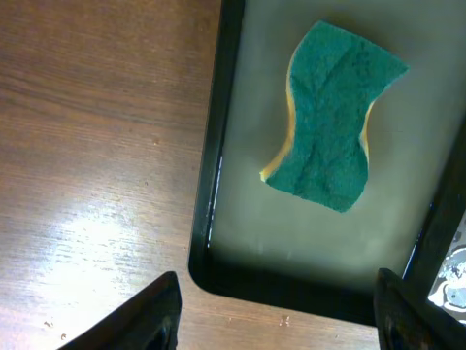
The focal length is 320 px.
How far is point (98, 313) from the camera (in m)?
0.314
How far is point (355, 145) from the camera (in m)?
0.215
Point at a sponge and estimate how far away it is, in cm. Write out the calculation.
Location: (342, 71)
Endpoints: (300, 196), (359, 36)
Size in pixels = √((359 − 300)² + (196 − 36)²) = 171 px
Real size ≈ 11.2 cm
Distance from the camera = focal length × real size / size in pixels = 320 × 11.2 / 171 = 21.0 cm
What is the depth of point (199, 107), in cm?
24.6
